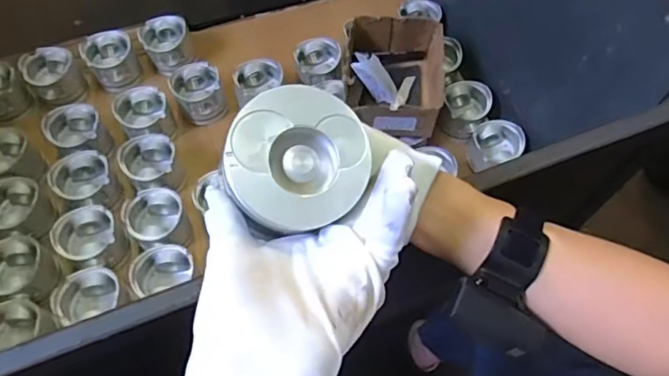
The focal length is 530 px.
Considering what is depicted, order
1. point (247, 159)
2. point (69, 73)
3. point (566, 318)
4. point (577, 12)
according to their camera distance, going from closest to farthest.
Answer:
point (247, 159) → point (566, 318) → point (577, 12) → point (69, 73)

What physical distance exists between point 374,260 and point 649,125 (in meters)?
0.37

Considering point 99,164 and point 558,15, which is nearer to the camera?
point 558,15

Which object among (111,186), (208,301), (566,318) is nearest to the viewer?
(208,301)

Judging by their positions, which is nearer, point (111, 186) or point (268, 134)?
point (268, 134)

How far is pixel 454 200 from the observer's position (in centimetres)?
38.9

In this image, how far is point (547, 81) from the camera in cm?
85.0

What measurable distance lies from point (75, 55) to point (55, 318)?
50.5 cm

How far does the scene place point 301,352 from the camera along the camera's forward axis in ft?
0.92

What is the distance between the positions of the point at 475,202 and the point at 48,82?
3.133 ft

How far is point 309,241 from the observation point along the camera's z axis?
341mm

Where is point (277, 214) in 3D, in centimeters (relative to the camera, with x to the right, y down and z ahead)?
(-3.5, 1.6, 33.5)

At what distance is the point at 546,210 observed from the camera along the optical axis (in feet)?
3.76

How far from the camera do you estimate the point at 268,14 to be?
1.20 m

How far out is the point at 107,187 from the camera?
93.1 cm

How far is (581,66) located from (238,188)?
625 millimetres

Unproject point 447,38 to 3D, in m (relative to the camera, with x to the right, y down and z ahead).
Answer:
(0.235, -0.311, 1.072)

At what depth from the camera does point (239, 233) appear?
0.33 meters

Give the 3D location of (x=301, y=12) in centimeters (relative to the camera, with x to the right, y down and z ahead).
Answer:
(-7.6, -41.2, 122.4)

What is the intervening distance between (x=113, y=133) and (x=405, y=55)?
1.955ft

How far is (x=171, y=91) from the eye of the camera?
1.01m

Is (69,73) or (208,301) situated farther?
(69,73)

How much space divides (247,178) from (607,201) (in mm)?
1003
